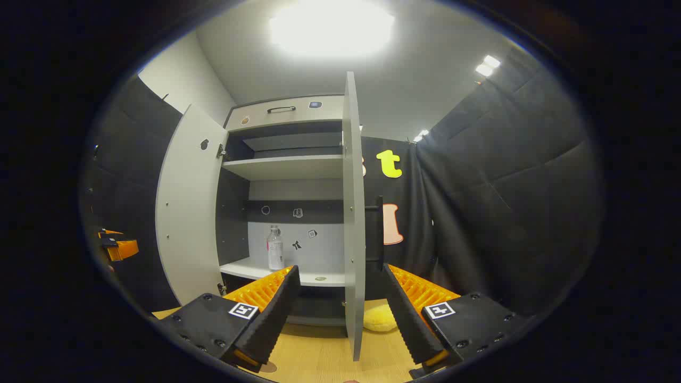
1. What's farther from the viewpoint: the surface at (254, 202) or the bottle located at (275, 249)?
surface at (254, 202)
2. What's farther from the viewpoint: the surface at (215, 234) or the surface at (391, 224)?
surface at (391, 224)
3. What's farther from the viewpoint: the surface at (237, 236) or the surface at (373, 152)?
surface at (373, 152)
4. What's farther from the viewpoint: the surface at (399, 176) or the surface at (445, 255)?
surface at (399, 176)
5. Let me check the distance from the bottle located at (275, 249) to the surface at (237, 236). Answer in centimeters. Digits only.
26.1
